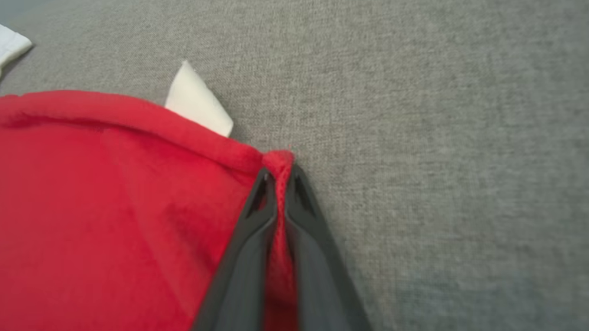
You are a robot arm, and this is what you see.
[request] Is the point at (x=317, y=35) or the point at (x=87, y=76) the nearer one? Tell me briefly.
[reply] The point at (x=317, y=35) is nearer the lens.
[request] Estimate how far from the lens the white label at (x=198, y=99) is. Tell me briefly.
[reply] Somewhere near 11.0 cm.
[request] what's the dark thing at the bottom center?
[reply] The gripper's two dark fingers
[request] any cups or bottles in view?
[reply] No, none in view
[request] The point at (x=58, y=9) vs the point at (x=288, y=15): how much deeper into the scene is the first? Tell me briefly.
[reply] 7.9 cm.
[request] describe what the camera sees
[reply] Dark gripper fingers are pinching the edge of a red cloth on a grey fabric-like surface, with a white tag-like piece sticking out behind the cloth and another white item at the upper left edge.
